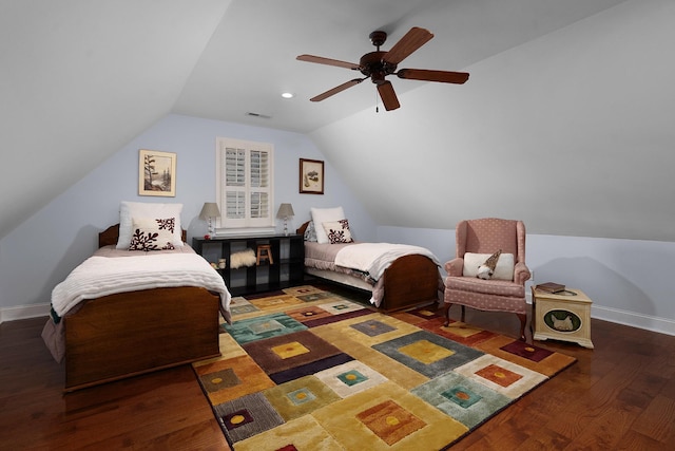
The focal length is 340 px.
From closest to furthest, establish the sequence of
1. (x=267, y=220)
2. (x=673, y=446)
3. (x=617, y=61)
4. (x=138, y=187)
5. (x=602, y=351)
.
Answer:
(x=673, y=446) < (x=617, y=61) < (x=602, y=351) < (x=138, y=187) < (x=267, y=220)

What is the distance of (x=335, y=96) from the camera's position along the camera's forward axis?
3.82m

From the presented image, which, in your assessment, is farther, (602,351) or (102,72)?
(602,351)

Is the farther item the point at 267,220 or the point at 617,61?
the point at 267,220

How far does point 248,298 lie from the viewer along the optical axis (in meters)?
4.37

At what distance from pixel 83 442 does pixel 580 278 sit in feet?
15.0

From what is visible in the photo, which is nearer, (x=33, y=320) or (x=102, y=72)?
(x=102, y=72)

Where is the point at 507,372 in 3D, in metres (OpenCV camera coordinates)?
(1.21, 1.04, 2.39)

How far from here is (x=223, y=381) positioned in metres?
2.23

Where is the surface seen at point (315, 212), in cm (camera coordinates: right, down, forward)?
(-34, -20, 533)

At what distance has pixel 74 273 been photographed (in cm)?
243

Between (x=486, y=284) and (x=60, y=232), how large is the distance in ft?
14.8

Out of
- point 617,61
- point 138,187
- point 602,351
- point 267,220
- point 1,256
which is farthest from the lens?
point 267,220

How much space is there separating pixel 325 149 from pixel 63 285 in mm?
4091

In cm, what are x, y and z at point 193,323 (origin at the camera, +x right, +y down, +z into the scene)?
(-105, 72, 247)

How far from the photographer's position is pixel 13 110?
138cm

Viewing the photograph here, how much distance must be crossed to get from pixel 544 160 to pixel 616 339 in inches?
69.4

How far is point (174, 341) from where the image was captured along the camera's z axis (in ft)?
7.91

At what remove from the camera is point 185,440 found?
167cm

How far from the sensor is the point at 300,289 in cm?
480

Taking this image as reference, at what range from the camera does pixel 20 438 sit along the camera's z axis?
1.67 metres

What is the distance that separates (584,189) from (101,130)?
4.47 m

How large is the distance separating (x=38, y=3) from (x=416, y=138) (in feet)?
12.1
